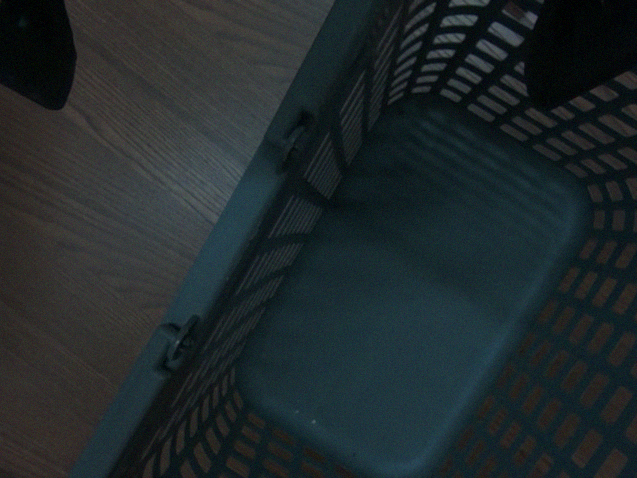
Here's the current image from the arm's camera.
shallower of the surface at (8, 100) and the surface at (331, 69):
The surface at (331, 69)
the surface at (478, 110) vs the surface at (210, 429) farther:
The surface at (478, 110)
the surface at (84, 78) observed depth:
450 millimetres
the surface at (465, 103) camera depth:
397 millimetres
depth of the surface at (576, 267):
413 millimetres
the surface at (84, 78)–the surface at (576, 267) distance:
535 millimetres
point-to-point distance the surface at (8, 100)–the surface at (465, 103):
474 millimetres
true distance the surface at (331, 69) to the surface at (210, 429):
298 millimetres
